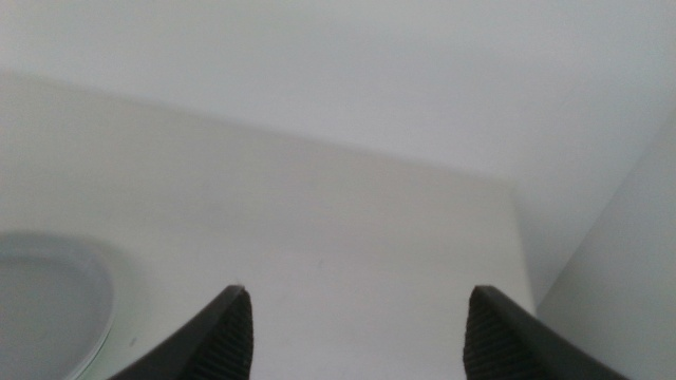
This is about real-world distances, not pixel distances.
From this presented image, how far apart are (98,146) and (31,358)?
11.49 inches

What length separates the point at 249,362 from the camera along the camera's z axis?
0.12 meters

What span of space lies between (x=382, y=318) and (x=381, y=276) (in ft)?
0.17

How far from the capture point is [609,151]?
62.2 centimetres

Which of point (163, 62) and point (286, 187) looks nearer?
point (286, 187)

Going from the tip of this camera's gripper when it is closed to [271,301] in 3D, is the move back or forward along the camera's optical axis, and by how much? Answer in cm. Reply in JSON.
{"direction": "forward", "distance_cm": 33.5}

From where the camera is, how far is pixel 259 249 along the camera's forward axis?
50.2 cm

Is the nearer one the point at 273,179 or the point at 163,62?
the point at 273,179

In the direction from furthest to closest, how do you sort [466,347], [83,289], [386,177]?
[386,177], [83,289], [466,347]

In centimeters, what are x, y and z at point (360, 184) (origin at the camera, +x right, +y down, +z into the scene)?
(3.8, -1.1, 61.2)

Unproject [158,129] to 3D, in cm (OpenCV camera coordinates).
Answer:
(-23.0, -8.4, 63.9)

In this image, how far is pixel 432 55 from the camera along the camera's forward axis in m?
0.58

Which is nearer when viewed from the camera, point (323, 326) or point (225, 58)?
point (323, 326)

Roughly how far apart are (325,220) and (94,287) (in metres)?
0.24

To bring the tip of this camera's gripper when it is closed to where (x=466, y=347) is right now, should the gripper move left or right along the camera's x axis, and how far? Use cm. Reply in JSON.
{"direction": "right", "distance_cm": 2.6}

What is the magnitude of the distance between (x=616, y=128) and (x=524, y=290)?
255 mm

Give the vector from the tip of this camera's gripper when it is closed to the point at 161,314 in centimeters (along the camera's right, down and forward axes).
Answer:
(-15.9, 7.7, 30.9)

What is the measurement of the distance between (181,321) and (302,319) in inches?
4.26

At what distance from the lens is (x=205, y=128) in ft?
2.16

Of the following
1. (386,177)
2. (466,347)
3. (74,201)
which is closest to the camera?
(466,347)

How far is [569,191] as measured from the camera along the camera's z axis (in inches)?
26.36

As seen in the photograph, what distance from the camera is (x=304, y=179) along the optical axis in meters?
0.60

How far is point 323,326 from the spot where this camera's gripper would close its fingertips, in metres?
0.34

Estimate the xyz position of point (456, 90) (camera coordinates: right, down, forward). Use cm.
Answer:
(15.8, -12.8, 60.0)

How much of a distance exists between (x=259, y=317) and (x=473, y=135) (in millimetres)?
376

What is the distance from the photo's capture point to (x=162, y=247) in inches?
19.15

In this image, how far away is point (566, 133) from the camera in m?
0.62
